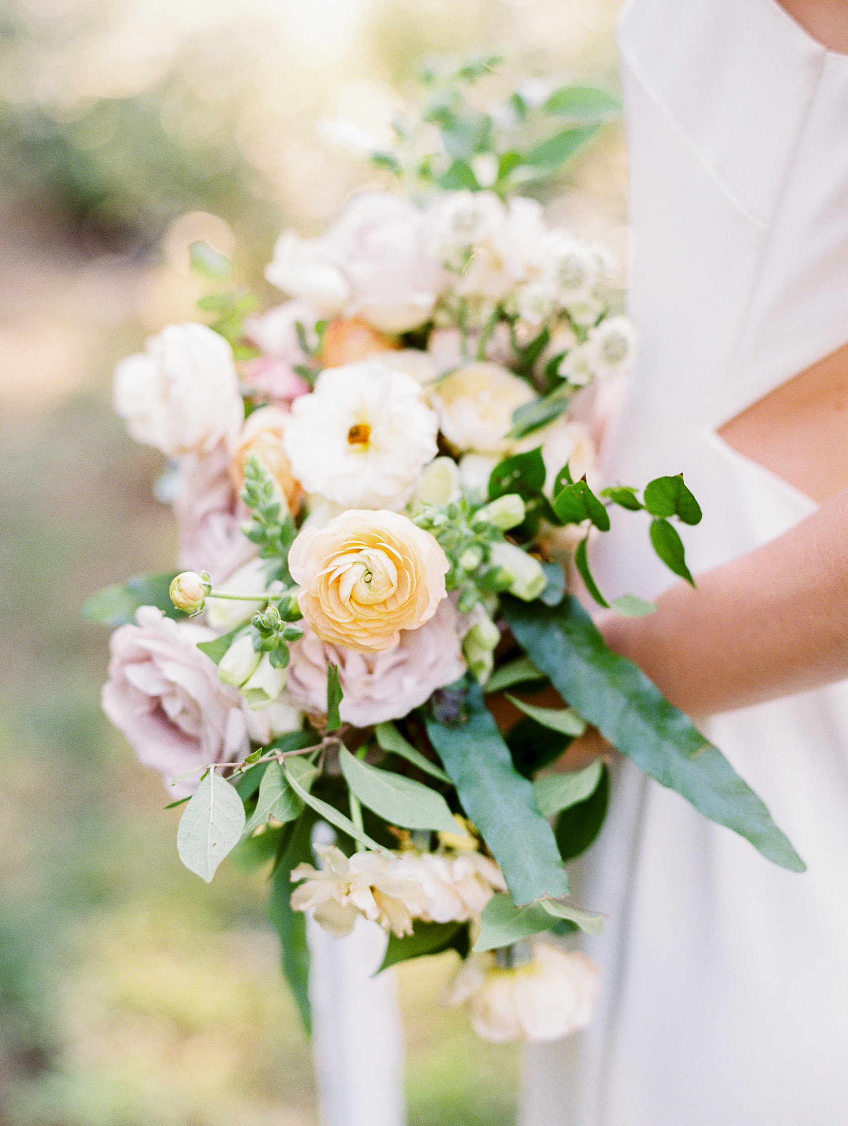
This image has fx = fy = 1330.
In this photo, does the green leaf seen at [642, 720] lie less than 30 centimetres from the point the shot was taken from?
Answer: No
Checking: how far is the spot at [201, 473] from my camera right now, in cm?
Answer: The spot at [201, 473] sits about 62.6 centimetres away.
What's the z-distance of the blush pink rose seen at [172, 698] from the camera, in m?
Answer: The camera is 0.551 metres from the blush pink rose seen at [172, 698].
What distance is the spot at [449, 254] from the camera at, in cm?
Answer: Roughly 61.9 centimetres.
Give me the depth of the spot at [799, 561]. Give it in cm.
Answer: Estimated at 52.6 centimetres.
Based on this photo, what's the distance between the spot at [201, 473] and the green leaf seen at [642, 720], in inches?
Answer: approx 9.3 inches
